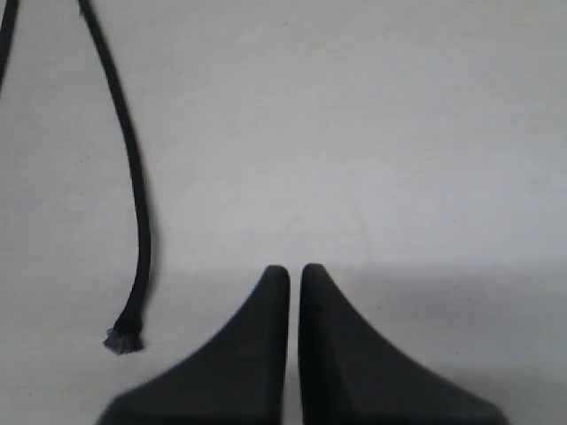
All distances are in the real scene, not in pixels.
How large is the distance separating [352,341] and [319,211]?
0.16 meters

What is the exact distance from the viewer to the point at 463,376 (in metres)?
0.21

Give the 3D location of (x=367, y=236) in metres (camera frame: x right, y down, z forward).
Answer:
(0.045, 0.022, 0.232)

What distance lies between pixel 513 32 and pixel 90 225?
264 millimetres

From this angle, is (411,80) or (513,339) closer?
(513,339)

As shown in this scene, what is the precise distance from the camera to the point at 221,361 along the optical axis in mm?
69

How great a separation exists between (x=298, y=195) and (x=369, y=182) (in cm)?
4.0

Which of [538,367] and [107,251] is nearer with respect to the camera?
[538,367]

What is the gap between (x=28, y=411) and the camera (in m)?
0.26

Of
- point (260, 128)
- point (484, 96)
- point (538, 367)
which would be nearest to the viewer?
point (538, 367)

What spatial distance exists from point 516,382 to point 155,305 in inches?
7.52

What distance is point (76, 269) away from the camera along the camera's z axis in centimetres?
26.9

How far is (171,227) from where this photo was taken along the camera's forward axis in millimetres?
259

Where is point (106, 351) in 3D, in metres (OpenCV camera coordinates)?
(-0.103, 0.092, 0.258)

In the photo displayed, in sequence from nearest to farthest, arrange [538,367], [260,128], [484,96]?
1. [538,367]
2. [484,96]
3. [260,128]

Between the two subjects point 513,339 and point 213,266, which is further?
point 213,266

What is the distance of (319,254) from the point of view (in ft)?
0.78

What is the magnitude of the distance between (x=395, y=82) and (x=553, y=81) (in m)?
0.08

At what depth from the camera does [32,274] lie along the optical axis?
0.28 metres

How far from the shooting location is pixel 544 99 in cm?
22.2

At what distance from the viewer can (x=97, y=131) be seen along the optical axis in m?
0.28

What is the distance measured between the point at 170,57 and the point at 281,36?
0.07 metres

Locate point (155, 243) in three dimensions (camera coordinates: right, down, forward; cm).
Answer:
(-7.5, 2.9, 26.0)
